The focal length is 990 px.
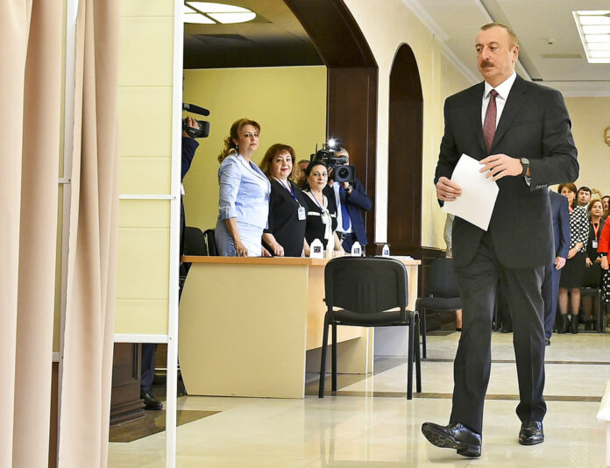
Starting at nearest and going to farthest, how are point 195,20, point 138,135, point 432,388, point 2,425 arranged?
point 2,425, point 138,135, point 432,388, point 195,20

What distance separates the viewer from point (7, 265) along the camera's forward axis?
205 cm

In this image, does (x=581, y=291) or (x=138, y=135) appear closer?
(x=138, y=135)

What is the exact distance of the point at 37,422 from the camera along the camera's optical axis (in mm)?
2242

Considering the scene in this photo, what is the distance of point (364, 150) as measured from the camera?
30.4ft

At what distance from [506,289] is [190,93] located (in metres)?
10.5

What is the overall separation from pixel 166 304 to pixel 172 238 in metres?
0.22

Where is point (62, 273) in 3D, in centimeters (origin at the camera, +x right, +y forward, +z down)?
(-70, 287, 11)

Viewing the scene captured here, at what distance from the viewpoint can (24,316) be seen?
7.48 ft

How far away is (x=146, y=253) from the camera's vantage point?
3.26 m

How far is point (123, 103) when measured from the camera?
3.28 metres

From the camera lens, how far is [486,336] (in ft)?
12.4

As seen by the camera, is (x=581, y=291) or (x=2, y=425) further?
(x=581, y=291)

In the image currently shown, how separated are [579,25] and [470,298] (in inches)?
343

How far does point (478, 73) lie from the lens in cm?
1466

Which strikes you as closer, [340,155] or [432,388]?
[432,388]

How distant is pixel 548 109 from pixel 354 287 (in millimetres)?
2168

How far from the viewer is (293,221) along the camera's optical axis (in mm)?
6754

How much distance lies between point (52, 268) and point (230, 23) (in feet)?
31.8

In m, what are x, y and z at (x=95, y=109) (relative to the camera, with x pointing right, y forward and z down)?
(-0.59, 2.78, -0.35)

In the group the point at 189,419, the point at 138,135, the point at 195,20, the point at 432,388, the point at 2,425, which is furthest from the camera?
the point at 195,20

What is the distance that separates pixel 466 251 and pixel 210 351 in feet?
7.38

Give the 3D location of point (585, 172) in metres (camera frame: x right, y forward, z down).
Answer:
(4.33, 15.24, -0.95)
